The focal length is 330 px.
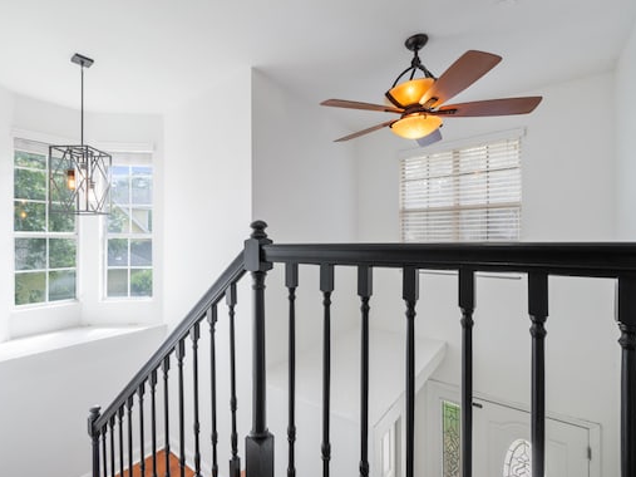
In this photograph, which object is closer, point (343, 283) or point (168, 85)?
point (168, 85)

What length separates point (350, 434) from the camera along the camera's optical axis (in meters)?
2.16

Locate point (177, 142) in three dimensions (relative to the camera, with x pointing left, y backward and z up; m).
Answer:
(1.46, -3.33, 0.99)

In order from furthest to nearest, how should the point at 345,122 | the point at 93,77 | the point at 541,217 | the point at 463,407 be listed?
1. the point at 345,122
2. the point at 541,217
3. the point at 93,77
4. the point at 463,407

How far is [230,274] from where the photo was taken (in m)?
1.21

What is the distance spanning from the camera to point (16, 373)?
2443 millimetres

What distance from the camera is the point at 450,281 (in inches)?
144

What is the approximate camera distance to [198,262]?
3102mm

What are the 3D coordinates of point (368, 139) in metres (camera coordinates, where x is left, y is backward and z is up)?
(-0.61, -4.27, 1.23)

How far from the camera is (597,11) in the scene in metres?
2.21

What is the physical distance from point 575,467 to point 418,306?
5.91 feet

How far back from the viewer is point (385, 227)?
4.16m

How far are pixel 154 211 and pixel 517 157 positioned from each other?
3731 mm

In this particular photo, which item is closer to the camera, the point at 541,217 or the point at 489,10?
the point at 489,10

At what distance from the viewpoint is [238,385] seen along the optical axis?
2.77 m

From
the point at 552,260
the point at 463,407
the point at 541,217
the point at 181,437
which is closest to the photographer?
the point at 552,260

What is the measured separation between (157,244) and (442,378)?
3.35m

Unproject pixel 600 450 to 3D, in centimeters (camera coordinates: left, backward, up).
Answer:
(-233, -303, -176)

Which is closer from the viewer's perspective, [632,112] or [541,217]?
[632,112]

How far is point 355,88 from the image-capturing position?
10.2ft

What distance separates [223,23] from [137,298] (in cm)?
281

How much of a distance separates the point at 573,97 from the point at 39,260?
5199 mm

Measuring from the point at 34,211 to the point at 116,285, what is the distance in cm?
105
